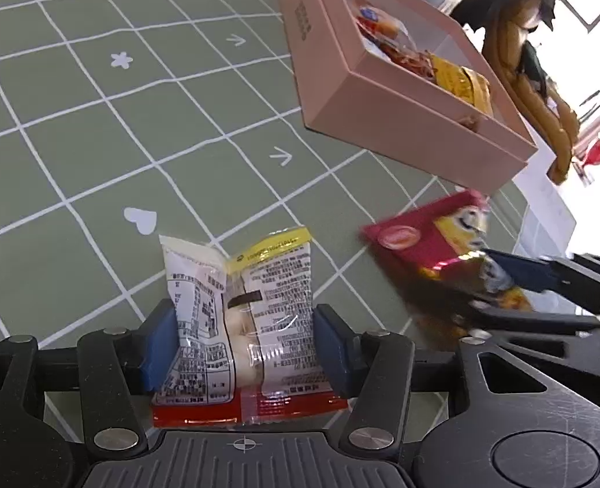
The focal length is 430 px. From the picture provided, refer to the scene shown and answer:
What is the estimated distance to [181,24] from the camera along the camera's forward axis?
0.873 ft

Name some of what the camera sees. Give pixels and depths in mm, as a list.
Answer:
- white-and-yellow plastic snack packet (241,319): 147 mm

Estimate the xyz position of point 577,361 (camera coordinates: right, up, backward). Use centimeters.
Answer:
(10.1, -4.3, -12.8)

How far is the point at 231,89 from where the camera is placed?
0.842 feet

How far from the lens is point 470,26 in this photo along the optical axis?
180.8cm

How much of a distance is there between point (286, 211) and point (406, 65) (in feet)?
0.66

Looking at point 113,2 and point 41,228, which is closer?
point 41,228

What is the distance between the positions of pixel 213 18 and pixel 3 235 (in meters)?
0.23

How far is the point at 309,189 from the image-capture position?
0.25 metres

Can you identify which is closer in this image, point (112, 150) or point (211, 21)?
point (112, 150)

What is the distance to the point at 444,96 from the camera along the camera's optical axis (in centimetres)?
25.7

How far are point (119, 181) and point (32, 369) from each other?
124mm

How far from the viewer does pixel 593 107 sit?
3.63 metres

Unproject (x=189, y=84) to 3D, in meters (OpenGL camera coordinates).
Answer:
(-0.064, 0.095, -0.239)

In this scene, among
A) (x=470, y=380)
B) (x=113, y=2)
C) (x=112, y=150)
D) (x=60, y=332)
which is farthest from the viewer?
(x=113, y=2)

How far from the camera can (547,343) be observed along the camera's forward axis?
14.2 cm

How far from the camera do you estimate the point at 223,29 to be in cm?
28.8

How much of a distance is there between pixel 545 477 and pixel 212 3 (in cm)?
35.0
